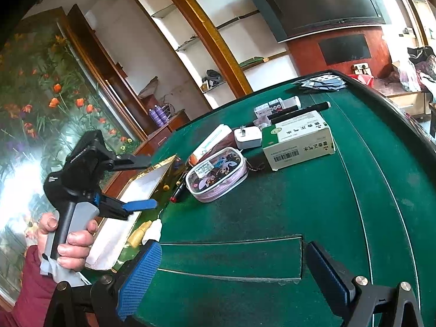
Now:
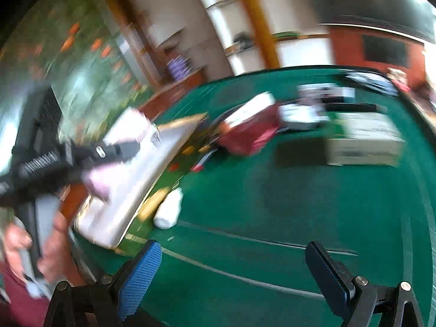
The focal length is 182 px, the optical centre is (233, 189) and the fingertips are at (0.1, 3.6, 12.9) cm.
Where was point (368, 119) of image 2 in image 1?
[302, 119]
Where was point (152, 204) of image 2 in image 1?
[138, 233]
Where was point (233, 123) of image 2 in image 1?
[199, 155]
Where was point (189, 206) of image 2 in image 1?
[168, 230]
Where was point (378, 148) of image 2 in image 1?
[309, 142]
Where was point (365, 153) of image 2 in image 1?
[300, 151]
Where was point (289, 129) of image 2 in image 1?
[244, 149]
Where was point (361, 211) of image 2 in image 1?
[306, 200]
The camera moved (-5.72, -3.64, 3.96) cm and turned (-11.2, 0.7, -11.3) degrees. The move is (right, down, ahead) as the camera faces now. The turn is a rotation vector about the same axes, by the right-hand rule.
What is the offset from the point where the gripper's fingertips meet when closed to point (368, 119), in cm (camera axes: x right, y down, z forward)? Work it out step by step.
Same point in image 1: (302, 119)
Lens distortion: too large to triangulate
Estimated depth ≈ 19.2 cm
Right of the camera ≈ 19.4 cm
Down from the camera ≈ -10.2 cm
From the fingertips = (right, down, depth) − fingertips = (19.4, -10.2, 19.2) − (0.1, 3.6, 12.9) = (19.3, -13.8, 6.3) cm
Between the fingers? no
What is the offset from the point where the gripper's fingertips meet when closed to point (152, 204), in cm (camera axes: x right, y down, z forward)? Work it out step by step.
Same point in image 1: (138, 233)
Lens distortion: too large to triangulate
Estimated depth ≈ 26.8 cm
Right of the camera ≈ -12.9 cm
Down from the camera ≈ 2.3 cm
From the fingertips = (right, down, depth) − fingertips = (-12.9, 2.3, 26.8) − (0.1, 3.6, 12.9) = (-13.0, -1.3, 13.9) cm
Between the fingers? no
